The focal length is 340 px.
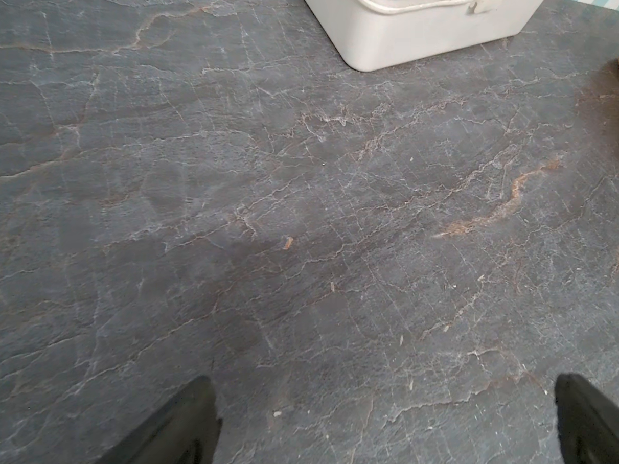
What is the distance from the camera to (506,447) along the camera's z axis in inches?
7.64

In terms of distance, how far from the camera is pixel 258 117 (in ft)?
0.87

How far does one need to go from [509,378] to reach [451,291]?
0.208ft

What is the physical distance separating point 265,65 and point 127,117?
10.5 cm

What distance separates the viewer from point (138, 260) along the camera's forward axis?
21.8 cm

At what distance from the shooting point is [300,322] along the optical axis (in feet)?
0.70

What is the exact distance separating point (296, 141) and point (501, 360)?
204 millimetres

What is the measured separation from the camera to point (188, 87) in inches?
10.54

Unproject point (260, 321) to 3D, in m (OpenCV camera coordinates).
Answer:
(-0.025, 0.047, 0.211)

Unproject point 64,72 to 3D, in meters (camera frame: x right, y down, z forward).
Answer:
(-0.157, -0.100, 0.260)

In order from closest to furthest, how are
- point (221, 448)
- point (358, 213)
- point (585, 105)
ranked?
point (221, 448), point (358, 213), point (585, 105)

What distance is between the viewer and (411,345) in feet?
0.70

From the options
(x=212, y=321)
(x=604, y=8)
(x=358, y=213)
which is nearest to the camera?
(x=212, y=321)

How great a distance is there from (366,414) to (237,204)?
0.14 metres

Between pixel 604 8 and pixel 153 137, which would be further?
pixel 604 8

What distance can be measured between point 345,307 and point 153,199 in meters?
0.13

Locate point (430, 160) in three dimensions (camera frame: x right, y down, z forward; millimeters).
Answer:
(102, -56, 270)

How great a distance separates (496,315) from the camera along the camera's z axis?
224 mm

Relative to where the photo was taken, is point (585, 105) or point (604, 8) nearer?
point (585, 105)

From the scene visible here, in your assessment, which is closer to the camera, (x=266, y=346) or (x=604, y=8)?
(x=266, y=346)

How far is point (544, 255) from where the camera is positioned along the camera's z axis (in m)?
0.25

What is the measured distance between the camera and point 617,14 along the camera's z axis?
17.04 inches

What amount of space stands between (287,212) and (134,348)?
0.346ft
